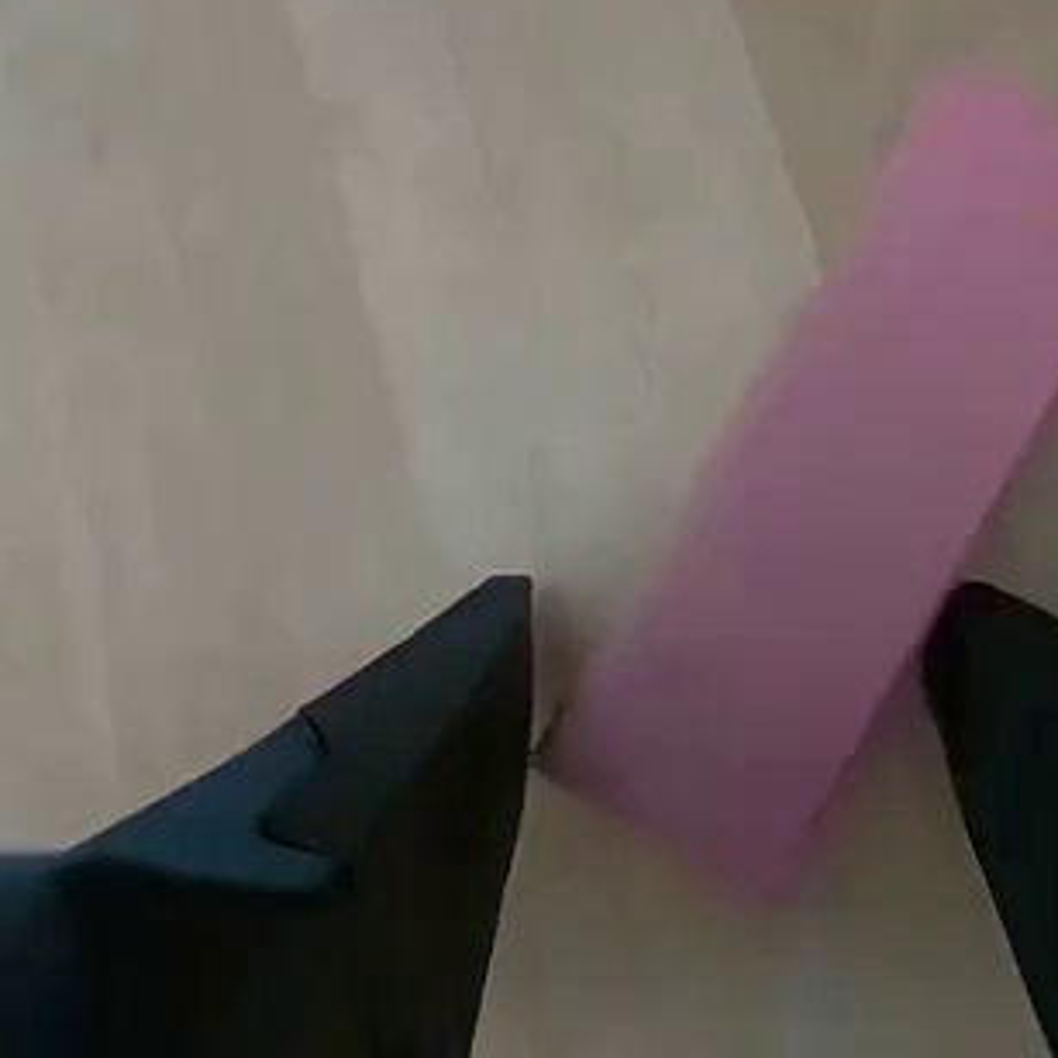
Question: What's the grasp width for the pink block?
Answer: About 0.022 m

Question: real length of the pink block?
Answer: About 0.072 m

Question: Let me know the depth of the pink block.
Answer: About 0.094 m

